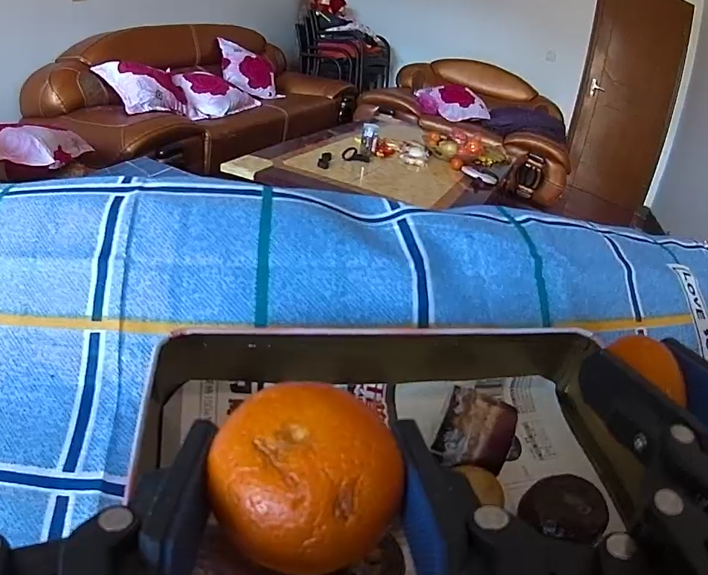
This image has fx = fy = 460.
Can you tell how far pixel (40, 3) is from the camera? around 1588mm
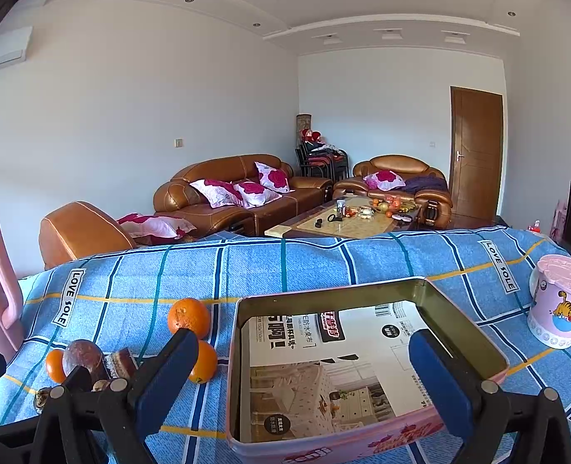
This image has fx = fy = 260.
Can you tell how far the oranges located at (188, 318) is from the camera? around 231mm
